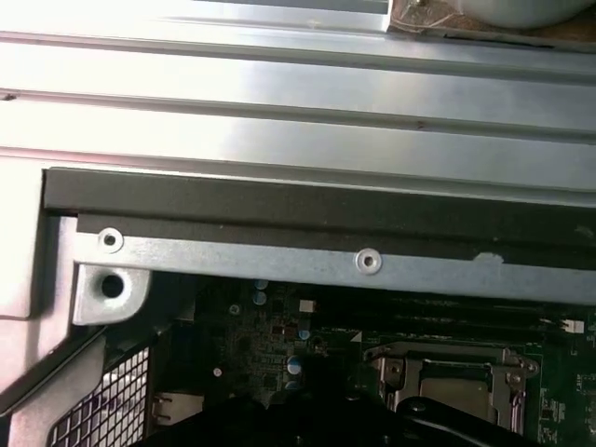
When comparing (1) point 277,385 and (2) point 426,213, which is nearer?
(2) point 426,213

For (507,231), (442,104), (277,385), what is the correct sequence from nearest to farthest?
(507,231) < (277,385) < (442,104)

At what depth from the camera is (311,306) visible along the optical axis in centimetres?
20.0

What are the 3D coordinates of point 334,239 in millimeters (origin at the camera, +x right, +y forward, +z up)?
(7, 71, -2)

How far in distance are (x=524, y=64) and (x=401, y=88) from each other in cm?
8.6

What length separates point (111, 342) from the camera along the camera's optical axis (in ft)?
0.300

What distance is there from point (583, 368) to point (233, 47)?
0.296 meters

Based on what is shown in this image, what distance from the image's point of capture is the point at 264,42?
0.249 m

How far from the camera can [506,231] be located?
0.228 feet

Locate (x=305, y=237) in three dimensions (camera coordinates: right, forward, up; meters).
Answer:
(0.002, 0.071, -0.002)

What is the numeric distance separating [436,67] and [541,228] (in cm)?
21.5

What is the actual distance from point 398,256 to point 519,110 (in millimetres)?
234

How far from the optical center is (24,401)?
8.5cm

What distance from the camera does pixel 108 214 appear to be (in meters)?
0.072

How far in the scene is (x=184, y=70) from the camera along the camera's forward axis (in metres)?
0.247

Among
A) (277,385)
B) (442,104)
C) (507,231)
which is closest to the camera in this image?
(507,231)

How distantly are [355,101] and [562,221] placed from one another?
0.196 metres

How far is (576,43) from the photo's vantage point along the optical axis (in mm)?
239

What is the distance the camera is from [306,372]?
0.703 feet

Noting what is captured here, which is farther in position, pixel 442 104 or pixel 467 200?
pixel 442 104

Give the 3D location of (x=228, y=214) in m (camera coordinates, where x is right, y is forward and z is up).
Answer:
(-0.013, 0.070, 0.002)

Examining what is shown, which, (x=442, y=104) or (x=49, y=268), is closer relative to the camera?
(x=49, y=268)
